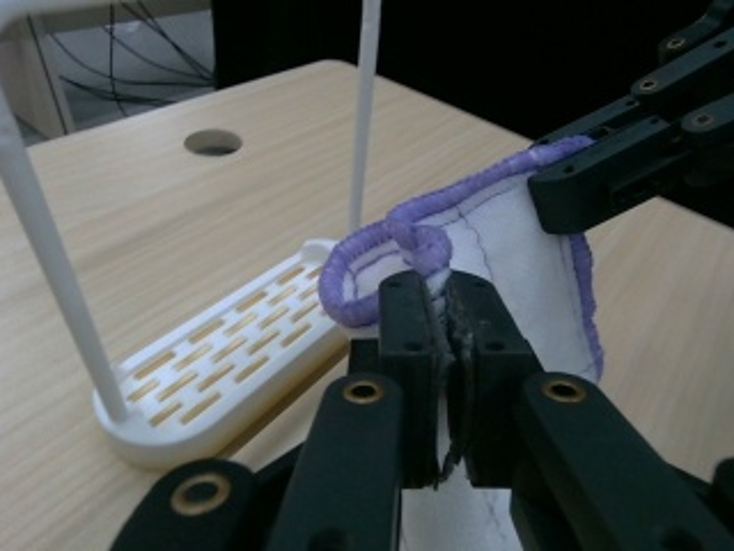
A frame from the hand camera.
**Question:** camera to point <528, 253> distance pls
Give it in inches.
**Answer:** approximately 5.6 in

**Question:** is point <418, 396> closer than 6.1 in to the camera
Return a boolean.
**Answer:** true

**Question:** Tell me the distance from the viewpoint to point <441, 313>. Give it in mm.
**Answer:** approximately 100 mm

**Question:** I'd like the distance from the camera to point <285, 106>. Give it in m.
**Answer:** approximately 0.516 m

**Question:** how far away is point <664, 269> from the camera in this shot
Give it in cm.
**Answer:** approximately 37.7 cm

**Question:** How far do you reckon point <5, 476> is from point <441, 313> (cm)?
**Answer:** approximately 22.4 cm

